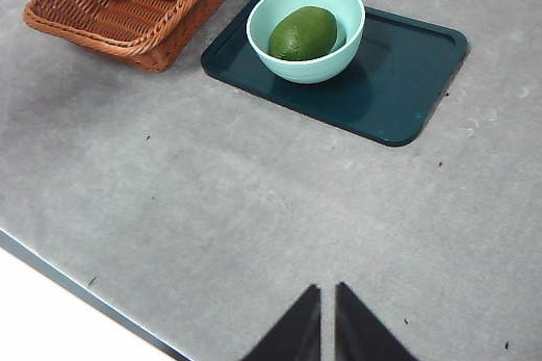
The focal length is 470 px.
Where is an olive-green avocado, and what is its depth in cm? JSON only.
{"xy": [304, 33], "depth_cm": 46.3}
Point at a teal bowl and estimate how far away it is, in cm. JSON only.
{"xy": [339, 3], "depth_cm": 49.6}
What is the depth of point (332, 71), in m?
0.472
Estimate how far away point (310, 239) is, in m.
0.416
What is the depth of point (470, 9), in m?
0.543
